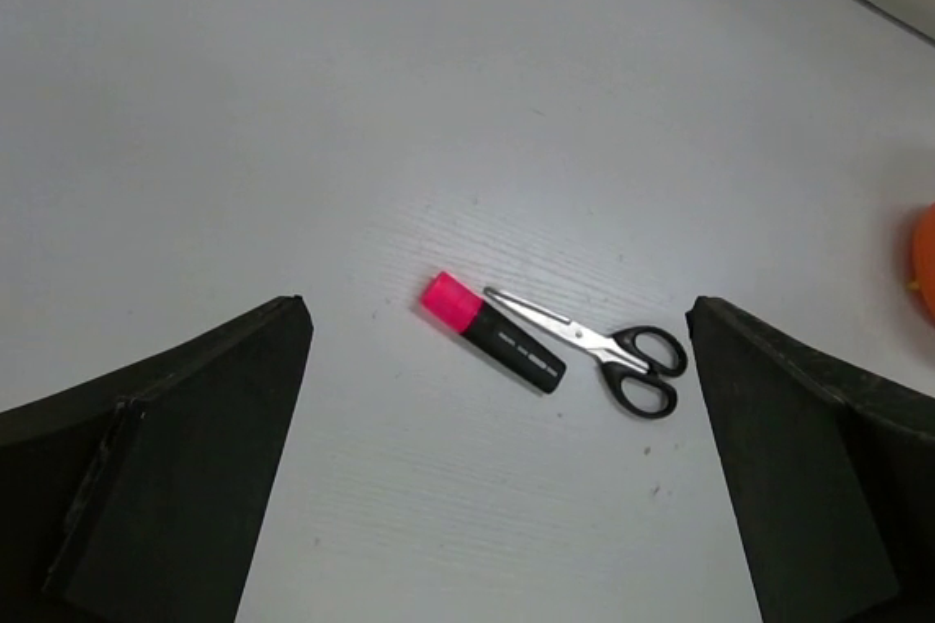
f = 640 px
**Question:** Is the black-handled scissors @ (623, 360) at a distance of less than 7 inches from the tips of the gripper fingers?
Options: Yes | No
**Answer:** No

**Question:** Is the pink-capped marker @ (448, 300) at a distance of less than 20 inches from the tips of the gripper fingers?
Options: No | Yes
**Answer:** Yes

